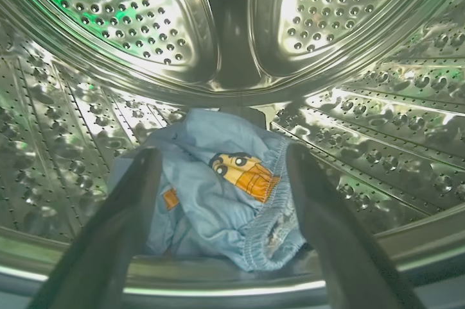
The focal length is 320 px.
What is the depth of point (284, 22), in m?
0.364
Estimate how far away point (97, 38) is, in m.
0.379
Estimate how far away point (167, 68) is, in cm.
40.3
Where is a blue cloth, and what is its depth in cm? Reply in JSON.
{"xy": [225, 211], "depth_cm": 19.6}
